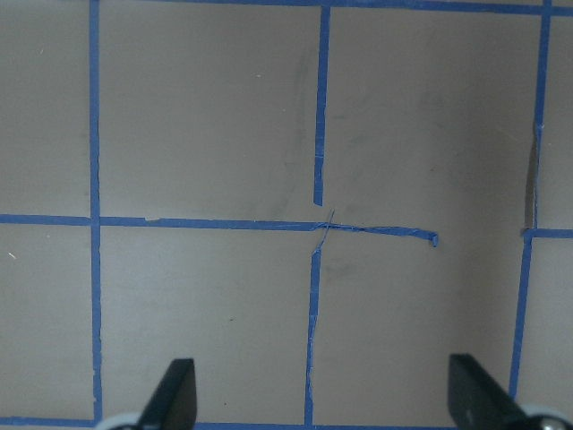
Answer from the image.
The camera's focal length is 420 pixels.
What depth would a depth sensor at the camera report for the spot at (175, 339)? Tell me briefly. Looks like 47.1 centimeters.
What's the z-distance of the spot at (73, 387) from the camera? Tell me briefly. Looks like 47.5 centimeters.
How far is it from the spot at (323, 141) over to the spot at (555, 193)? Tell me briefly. About 26.4 centimeters apart.
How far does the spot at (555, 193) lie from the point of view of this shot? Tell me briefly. Around 45.9 centimeters.
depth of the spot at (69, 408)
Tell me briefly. 47.7 centimeters, roughly.
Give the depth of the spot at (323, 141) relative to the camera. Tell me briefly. Around 44.9 centimeters.
